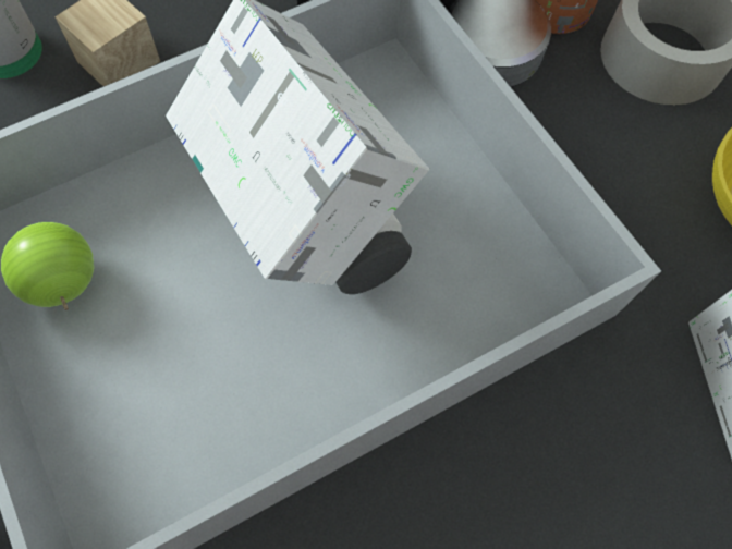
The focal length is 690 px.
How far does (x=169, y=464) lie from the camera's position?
0.440 meters

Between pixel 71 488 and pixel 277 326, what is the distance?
0.560 feet

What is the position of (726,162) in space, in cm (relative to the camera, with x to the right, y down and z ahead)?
(26.9, -8.4, 53.5)

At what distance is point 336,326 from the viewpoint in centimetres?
48.4

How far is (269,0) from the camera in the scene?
613mm

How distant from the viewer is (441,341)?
48.3 cm

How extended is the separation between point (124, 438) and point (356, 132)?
25.5 centimetres

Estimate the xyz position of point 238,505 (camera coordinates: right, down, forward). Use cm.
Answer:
(-7.0, 12.7, 37.3)

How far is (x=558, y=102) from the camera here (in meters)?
0.575

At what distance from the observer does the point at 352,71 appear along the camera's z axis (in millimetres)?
579

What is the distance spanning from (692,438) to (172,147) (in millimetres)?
430

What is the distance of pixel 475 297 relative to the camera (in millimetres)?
497

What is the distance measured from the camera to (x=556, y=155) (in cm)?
46.3

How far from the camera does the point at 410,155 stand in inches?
15.36

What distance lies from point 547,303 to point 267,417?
213 millimetres

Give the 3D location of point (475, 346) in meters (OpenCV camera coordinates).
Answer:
(0.075, 0.050, 0.482)

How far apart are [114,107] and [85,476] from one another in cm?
25.8
